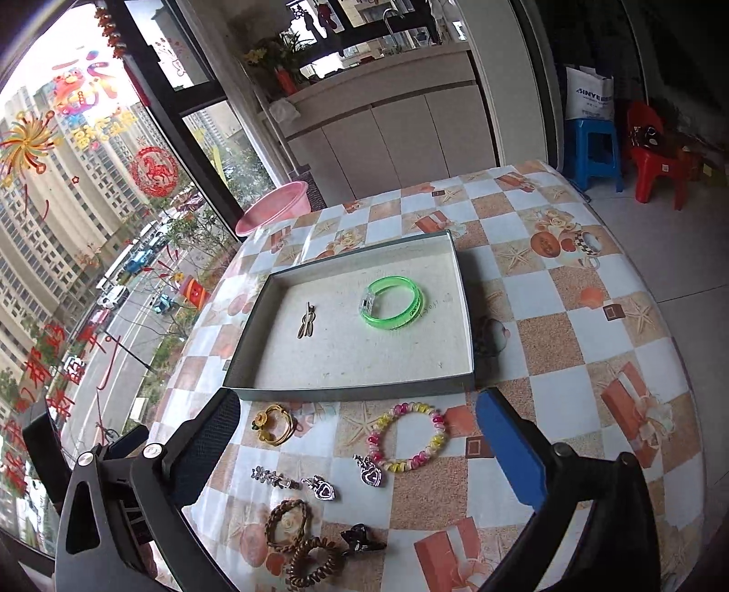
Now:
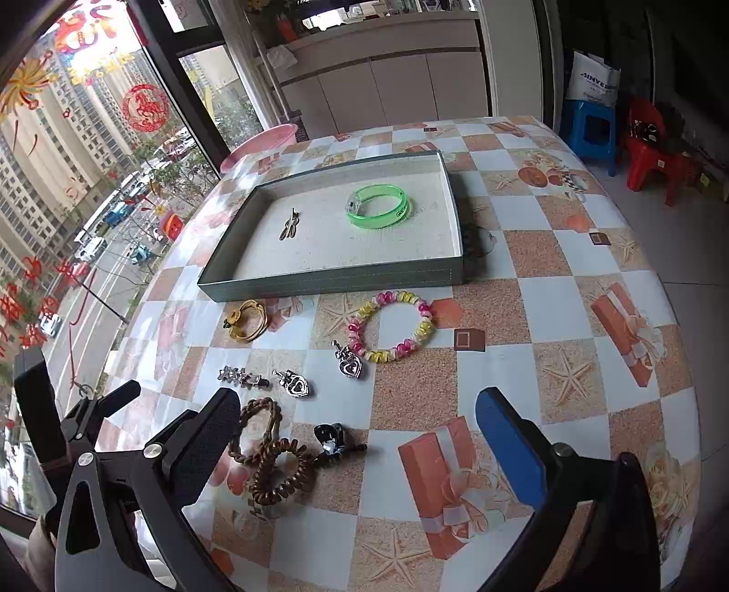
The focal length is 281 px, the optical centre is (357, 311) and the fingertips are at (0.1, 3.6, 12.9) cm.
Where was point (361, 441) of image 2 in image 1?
[381, 539]
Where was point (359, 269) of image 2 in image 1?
[375, 387]
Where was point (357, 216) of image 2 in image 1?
[371, 318]
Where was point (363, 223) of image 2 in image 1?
[377, 324]
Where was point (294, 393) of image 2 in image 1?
[322, 497]
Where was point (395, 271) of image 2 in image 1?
[410, 385]
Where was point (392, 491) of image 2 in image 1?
[409, 577]
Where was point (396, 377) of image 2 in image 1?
[412, 484]
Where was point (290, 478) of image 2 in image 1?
[321, 567]
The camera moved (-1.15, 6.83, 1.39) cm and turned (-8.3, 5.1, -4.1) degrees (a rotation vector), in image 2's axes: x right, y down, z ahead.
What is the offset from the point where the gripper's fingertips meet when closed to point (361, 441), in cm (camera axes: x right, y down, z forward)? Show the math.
Match in image 1: (381, 539)
Lens distortion: too large to triangulate
Estimated depth ≈ 19.0 cm
Right of the camera ≈ 0.3 cm
Down from the camera ≈ 9.6 cm
From the fingertips = (right, down, depth) − fingertips = (0.3, 9.6, 19.0) − (0.1, 3.6, 12.9) = (0.2, 6.0, 6.1) cm
Would the fingertips close on that exact spot? no
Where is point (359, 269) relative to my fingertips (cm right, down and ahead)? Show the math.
Match in image 1: (375, 387)
Lens distortion: small
Corrected for the turn = (375, 387) rotated by (8.3, -5.1, 4.1) degrees = (346, 345)
Disparity in y = 345 − 269 = 76 px
Pixels from centre = 345 − 311 = 34 px
Depth = (focal length × move down − pixels from centre × move ahead) ÷ disparity = (281 × 6.83 − 34 × 1.39) ÷ 76 = (1919.23 − 47.26) ÷ 76 = 1871.97 ÷ 76 = 24.6 cm
Right of the camera = (x − centre x) × depth ÷ focal length = (359 − 357) × 24.6 ÷ 281 = 0.2 cm
Down from the camera = (y − centre y) × depth ÷ focal length = (269 − 311) × 24.6 ÷ 281 = -3.7 cm
From the fingertips = (right, down, depth) − fingertips = (0.2, -3.7, 24.6) − (0.1, 3.6, 12.9) = (0.1, -7.3, 11.7) cm
Would the fingertips close on that exact spot? no
